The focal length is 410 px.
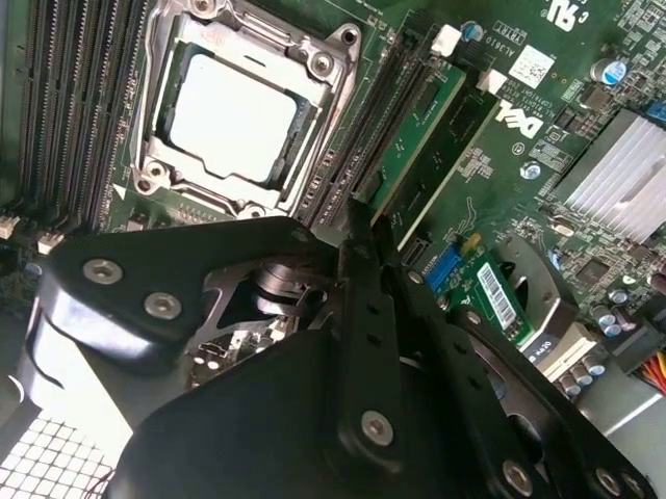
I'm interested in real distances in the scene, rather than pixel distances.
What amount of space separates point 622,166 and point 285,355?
0.513 ft

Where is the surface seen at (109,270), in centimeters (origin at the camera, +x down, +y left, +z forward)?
(0.4, 4.1, 7.5)

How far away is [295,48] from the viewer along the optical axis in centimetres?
15.1

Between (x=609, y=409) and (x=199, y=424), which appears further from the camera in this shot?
(x=609, y=409)

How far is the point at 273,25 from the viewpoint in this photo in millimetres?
148

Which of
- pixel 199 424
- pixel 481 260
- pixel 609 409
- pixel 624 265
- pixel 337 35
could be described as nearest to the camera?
pixel 199 424

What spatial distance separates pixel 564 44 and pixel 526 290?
0.303 ft

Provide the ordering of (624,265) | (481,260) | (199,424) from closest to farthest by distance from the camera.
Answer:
(199,424) < (481,260) < (624,265)

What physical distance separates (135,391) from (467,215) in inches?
6.20

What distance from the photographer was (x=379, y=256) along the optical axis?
13.9 cm

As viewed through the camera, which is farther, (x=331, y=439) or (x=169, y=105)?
(x=169, y=105)

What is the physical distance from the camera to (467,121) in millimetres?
145

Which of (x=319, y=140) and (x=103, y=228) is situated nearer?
(x=319, y=140)

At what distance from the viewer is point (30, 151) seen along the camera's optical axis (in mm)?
180

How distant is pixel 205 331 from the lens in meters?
0.096

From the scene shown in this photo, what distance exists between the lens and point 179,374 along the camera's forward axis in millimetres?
76

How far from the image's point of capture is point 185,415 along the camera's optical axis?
2.41 inches

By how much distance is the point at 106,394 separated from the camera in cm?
6.8

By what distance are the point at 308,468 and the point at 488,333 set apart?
76 millimetres

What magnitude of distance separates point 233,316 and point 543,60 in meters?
0.146

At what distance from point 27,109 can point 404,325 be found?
17.6cm

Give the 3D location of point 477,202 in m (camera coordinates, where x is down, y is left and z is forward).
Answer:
(-0.020, -0.065, 0.185)

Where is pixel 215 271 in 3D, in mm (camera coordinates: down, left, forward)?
(6, 25, 90)
